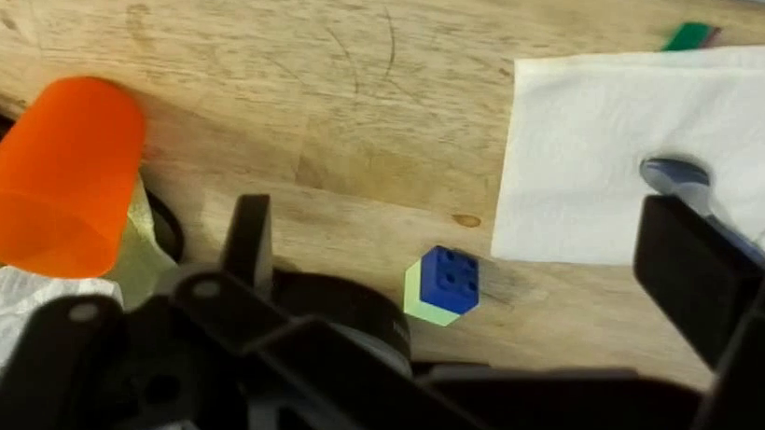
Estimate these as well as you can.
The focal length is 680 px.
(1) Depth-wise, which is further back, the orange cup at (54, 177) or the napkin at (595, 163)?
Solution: the napkin
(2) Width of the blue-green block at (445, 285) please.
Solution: 5.1 cm
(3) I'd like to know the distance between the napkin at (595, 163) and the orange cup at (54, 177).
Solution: 26.5 cm
